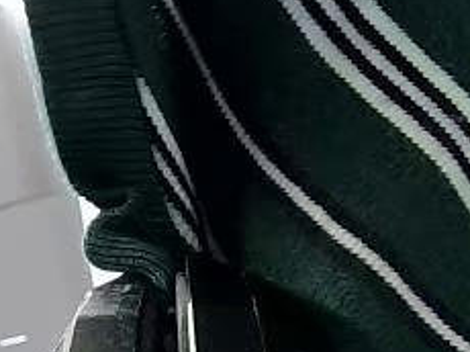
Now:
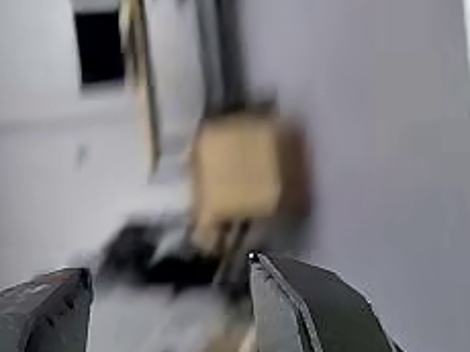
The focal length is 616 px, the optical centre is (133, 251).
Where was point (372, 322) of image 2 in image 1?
on the gripper
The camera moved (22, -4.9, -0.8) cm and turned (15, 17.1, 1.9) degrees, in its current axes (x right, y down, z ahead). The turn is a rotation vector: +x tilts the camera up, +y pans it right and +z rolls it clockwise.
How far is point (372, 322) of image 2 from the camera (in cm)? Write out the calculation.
Same point in image 1: it moves with the camera, so can't triangulate
Depth ≈ 7.2 cm
